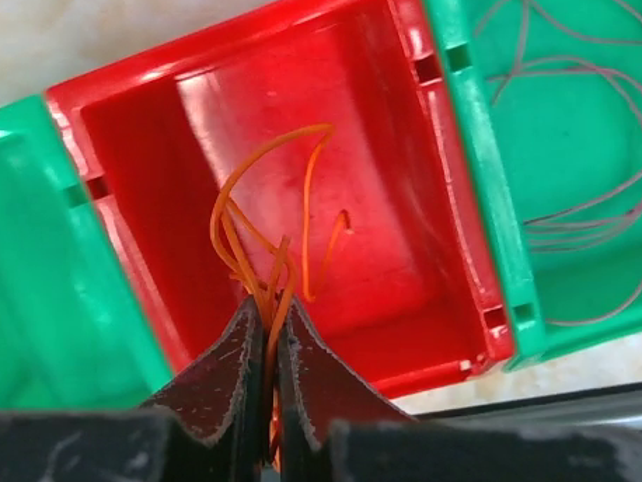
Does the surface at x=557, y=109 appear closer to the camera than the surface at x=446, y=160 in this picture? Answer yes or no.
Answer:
No.
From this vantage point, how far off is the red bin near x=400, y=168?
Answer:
0.254 m.
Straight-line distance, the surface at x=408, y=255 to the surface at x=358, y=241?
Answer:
0.026 m.
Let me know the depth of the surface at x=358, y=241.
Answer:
0.266 m.
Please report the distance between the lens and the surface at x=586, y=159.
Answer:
0.253 m.
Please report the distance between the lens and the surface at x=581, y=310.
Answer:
0.241 m.
